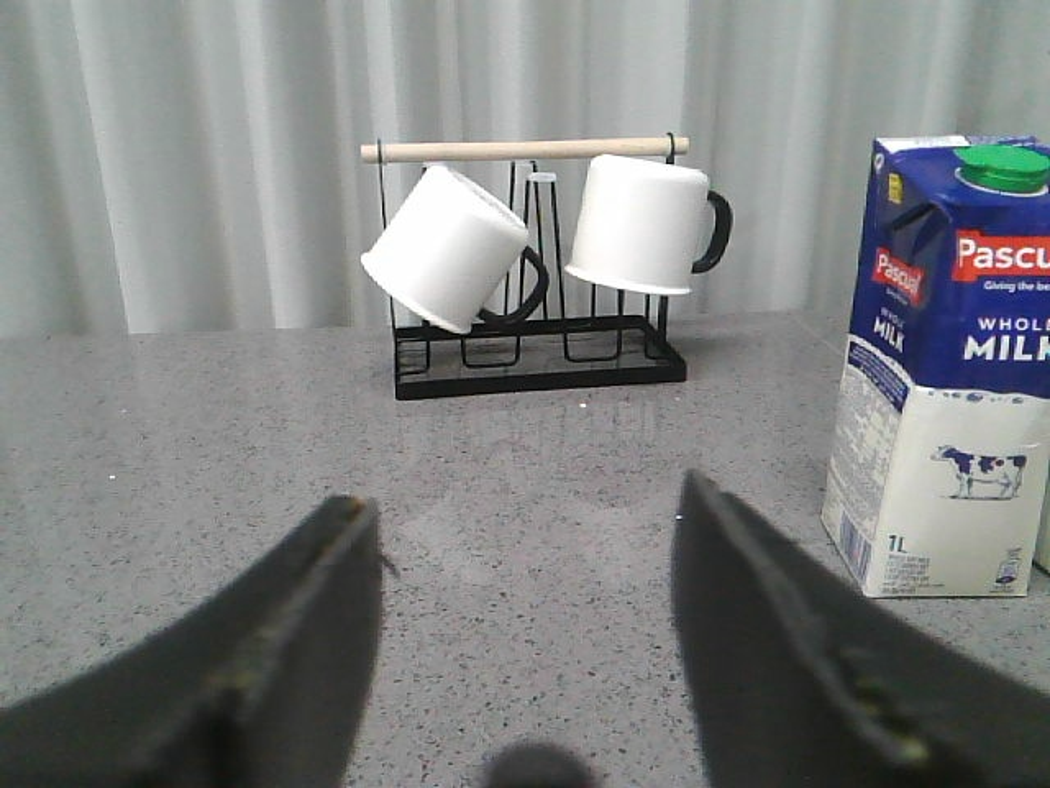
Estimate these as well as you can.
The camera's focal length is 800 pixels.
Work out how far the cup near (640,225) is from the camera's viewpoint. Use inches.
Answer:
That's 21.8 inches.
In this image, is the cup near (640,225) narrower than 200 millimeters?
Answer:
Yes
